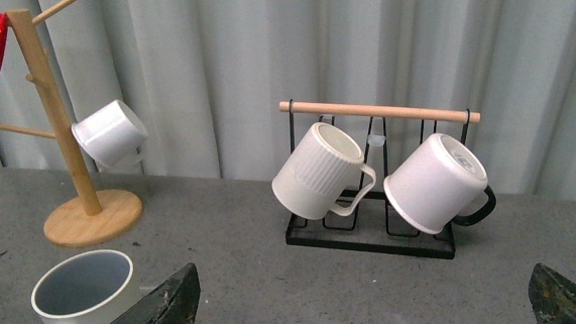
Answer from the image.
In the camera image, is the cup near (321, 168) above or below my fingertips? Above.
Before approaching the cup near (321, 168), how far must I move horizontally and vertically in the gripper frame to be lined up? 1.2 cm left and 14.7 cm down.
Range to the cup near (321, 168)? 46.3 cm.
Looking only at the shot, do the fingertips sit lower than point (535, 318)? No.
